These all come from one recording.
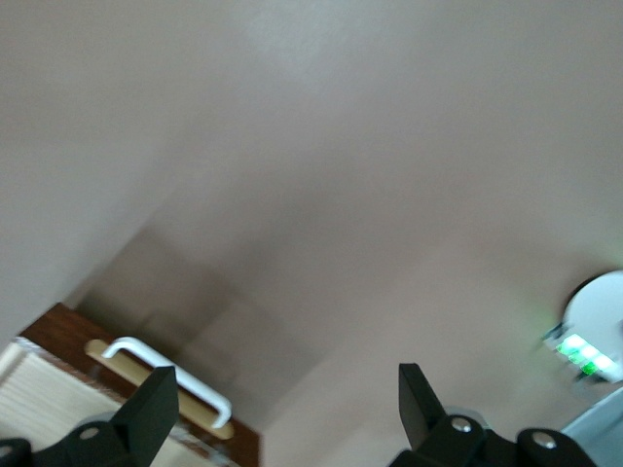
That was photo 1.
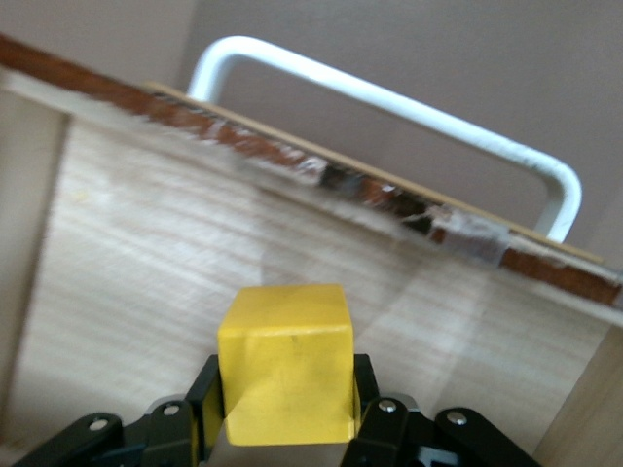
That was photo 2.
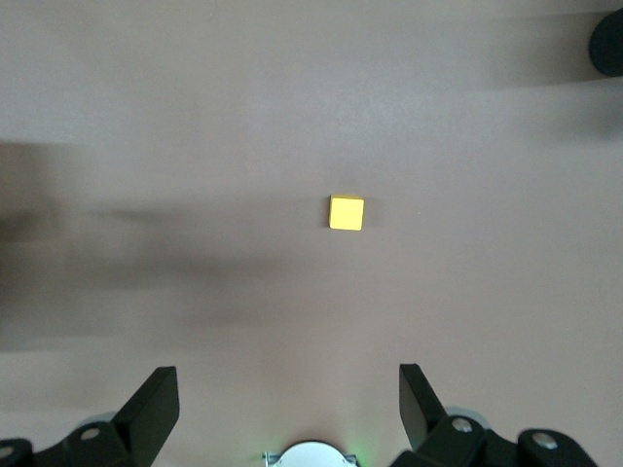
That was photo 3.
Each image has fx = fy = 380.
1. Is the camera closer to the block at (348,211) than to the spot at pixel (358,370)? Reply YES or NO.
YES.
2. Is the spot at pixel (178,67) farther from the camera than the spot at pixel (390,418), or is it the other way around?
The spot at pixel (390,418).
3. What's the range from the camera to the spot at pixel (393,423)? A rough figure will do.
~74 centimetres.
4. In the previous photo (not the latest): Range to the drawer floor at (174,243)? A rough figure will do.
~20 centimetres.
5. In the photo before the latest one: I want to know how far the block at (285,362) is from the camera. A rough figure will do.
~14 centimetres.
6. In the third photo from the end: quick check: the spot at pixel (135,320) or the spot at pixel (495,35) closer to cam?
The spot at pixel (495,35).
